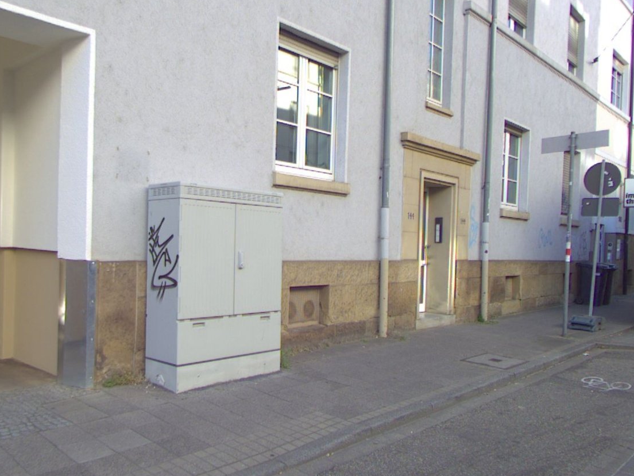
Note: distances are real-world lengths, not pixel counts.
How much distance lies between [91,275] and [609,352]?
24.4 ft

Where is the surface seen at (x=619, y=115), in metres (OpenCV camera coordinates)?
(8.96, -3.51, 18.89)

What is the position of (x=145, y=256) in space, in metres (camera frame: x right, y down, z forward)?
(-1.66, 0.17, 5.33)

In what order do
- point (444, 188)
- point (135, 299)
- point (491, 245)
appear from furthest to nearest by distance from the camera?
point (491, 245)
point (444, 188)
point (135, 299)

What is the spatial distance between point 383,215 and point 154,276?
4231 mm

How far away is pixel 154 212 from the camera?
527 centimetres

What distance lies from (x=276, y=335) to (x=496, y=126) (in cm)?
705

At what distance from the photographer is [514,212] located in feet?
40.7

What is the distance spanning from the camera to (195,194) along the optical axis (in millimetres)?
5117

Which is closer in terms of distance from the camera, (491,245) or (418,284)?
(418,284)

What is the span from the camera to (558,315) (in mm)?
12335

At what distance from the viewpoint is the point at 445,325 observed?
987 centimetres

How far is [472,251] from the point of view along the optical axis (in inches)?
436

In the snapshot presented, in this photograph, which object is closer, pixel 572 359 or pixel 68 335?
pixel 68 335

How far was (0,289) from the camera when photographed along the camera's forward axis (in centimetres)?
589

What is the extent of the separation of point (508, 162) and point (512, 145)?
93 cm

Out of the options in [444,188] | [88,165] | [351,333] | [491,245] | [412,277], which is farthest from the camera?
[491,245]

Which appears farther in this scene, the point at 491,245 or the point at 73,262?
the point at 491,245

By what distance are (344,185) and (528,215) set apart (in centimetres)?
678

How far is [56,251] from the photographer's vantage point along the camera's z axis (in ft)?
16.8

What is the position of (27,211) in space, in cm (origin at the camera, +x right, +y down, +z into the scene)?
(-302, -27, 561)

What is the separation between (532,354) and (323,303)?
276 cm

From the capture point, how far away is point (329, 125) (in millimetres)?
8102
